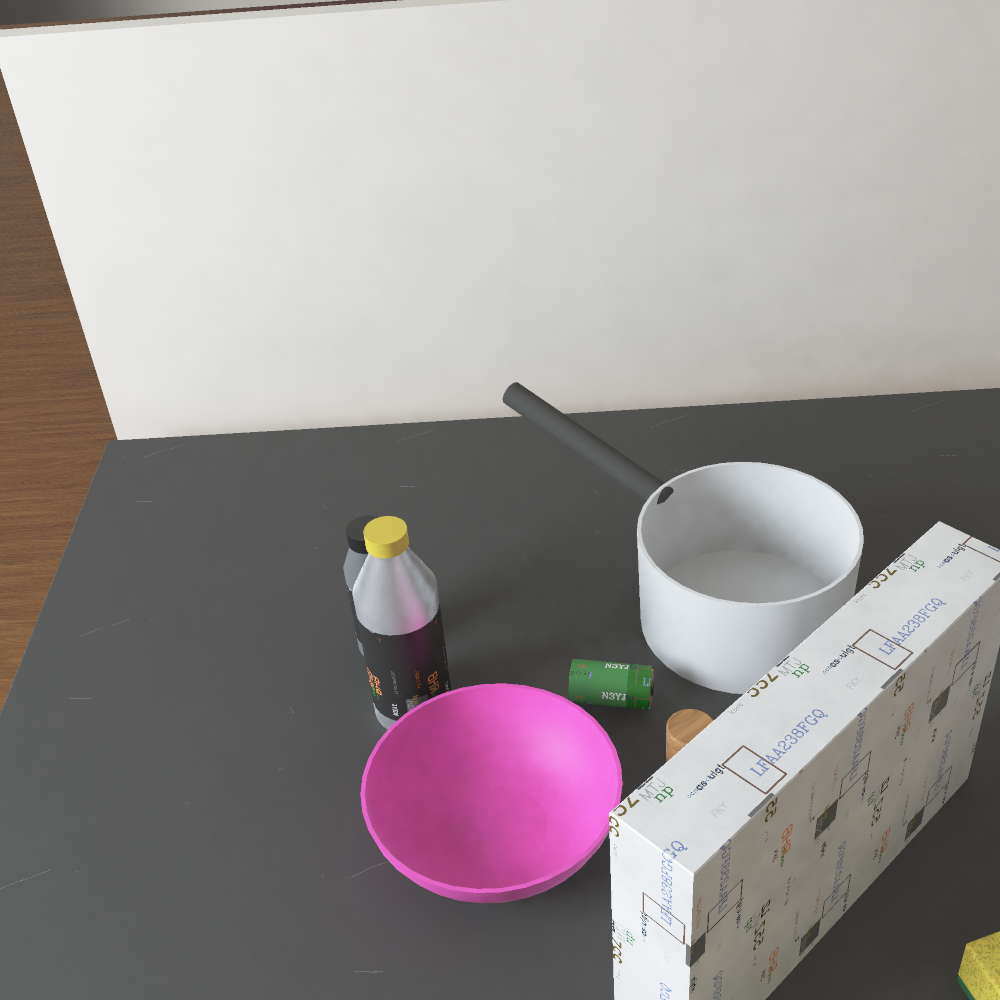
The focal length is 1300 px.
- is the battery at pixel column 611, row 684 closer than 70 centimeters to the camera
Reply YES or NO.
= NO.
- How far off is the bowl at pixel column 491, row 792 from whoever took this picture? I need it in centimeters.
= 92.7
- If you measured from the camera, would the bottle at pixel column 399, row 623 or the pot at pixel column 725, row 555 be closer?
= bottle
